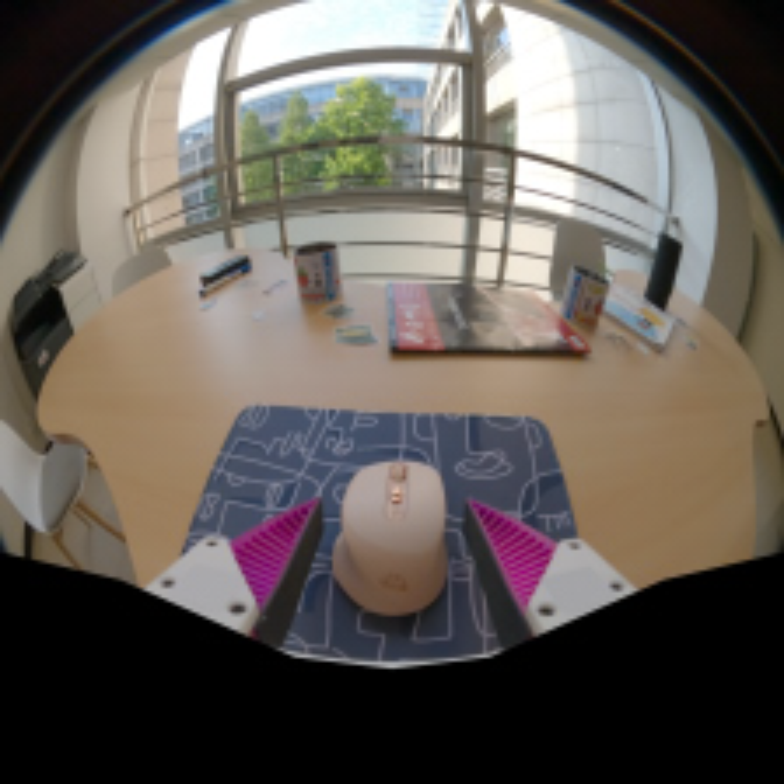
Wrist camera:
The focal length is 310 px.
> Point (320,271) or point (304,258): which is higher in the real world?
point (304,258)
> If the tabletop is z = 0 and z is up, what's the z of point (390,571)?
4.3 centimeters
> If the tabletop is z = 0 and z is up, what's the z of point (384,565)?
4.6 centimeters
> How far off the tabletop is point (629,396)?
0.0 centimeters
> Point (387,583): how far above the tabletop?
3.6 centimeters
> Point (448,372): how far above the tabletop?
0.0 centimeters
